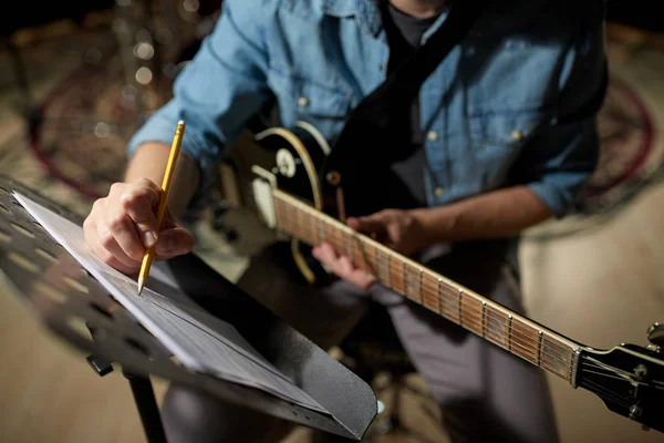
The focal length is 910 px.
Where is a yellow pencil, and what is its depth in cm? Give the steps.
Position in the image: (163, 202)
Edges: (138, 292), (180, 120)
Size in pixels = sqrt((180 - 138)**2 + (292 - 120)**2) = 177 px
True size ~ 17.0 cm
Depth = focal length * true size / size in pixels = 910 * 17.0 / 177 = 87.4 cm
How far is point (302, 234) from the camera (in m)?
1.191
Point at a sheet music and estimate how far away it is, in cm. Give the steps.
Position in the image: (175, 318)
Edges: (13, 194), (325, 411)
Size in pixels = sqrt((325 - 13)**2 + (411 - 194)**2) = 380 px
True size ~ 34.0 cm
Depth = focal length * true size / size in pixels = 910 * 34.0 / 380 = 81.4 cm
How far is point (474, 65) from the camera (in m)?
1.101
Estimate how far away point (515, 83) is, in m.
1.101
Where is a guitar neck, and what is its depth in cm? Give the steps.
Position in the image: (433, 289)
Edges: (276, 205), (574, 367)
Size in pixels = sqrt((574 - 276)**2 + (367 - 205)**2) = 339 px
True size ~ 38.1 cm
Depth = focal length * true size / size in pixels = 910 * 38.1 / 339 = 102.3 cm
